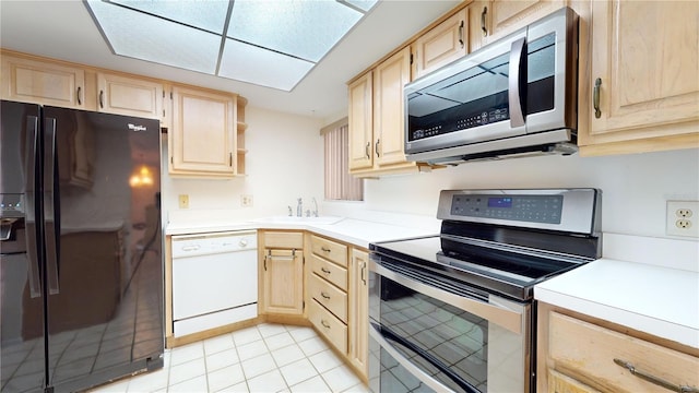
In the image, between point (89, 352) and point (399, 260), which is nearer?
point (399, 260)

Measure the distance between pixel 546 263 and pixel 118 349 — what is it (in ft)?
7.82

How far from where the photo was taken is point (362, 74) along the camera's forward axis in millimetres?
2041

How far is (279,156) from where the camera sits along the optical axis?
3059 mm

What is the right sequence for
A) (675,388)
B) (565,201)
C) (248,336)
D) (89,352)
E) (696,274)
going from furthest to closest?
(248,336) > (89,352) > (565,201) > (696,274) > (675,388)

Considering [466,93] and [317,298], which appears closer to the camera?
[466,93]

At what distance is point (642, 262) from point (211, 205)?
2.96 meters

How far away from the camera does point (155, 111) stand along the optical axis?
85.0 inches

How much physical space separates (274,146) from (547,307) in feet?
9.22

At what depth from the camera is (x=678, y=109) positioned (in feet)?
2.41

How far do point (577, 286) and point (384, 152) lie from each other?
4.18ft

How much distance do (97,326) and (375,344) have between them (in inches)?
65.0

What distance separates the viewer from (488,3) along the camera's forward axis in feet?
3.97

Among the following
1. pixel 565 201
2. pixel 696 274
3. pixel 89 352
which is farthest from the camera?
pixel 89 352

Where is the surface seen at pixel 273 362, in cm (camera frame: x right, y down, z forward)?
(-52, 114, 184)

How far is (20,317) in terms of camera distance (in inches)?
56.2

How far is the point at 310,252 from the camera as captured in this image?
7.23 feet

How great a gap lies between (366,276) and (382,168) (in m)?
0.75

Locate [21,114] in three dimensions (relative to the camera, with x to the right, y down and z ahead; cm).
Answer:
(-172, -43, 141)

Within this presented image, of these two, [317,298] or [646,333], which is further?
[317,298]

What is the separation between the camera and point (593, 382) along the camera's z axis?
26.1 inches

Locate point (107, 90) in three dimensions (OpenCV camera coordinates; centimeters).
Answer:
(-179, -79, 199)

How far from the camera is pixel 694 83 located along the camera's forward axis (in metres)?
0.71
